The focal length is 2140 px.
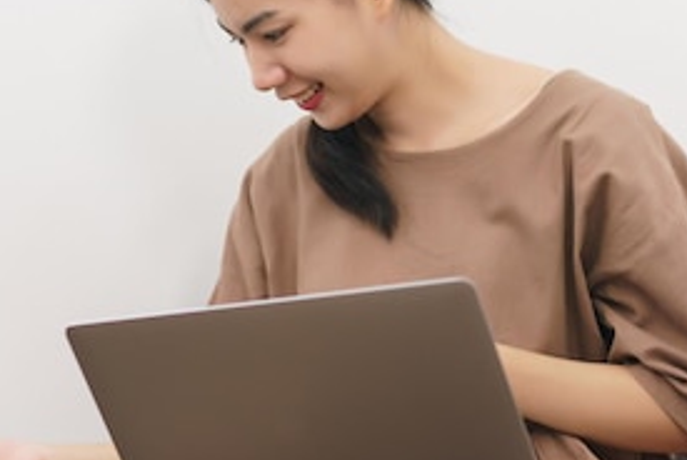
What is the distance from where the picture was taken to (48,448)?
2.04 metres

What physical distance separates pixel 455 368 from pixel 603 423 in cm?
31

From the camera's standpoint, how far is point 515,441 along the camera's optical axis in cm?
168

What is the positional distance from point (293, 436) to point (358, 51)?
0.45 metres

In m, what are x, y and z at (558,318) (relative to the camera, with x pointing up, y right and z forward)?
(-0.08, 0.20, 2.01)

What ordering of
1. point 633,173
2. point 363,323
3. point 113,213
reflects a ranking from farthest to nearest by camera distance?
point 113,213
point 633,173
point 363,323

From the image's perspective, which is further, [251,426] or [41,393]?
[41,393]

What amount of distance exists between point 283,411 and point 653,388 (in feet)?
1.27

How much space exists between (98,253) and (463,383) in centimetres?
75

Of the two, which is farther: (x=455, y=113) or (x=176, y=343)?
(x=455, y=113)

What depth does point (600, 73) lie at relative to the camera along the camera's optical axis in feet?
8.11

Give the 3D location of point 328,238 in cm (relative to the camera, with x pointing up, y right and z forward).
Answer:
(-1, -1, 211)

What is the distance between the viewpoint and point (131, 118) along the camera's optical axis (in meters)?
2.36

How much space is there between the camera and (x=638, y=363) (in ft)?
6.43

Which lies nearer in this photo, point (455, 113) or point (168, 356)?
point (168, 356)

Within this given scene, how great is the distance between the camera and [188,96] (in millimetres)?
2427

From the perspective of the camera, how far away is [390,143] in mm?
2113

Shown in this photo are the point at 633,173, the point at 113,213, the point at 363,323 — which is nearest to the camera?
the point at 363,323

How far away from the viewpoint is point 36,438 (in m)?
2.25

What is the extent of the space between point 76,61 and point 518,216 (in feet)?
1.89

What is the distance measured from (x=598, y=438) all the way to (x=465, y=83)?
1.25 ft

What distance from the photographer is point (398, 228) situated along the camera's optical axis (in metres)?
2.07

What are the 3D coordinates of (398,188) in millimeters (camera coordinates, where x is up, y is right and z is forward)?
(40, 53, 2081)
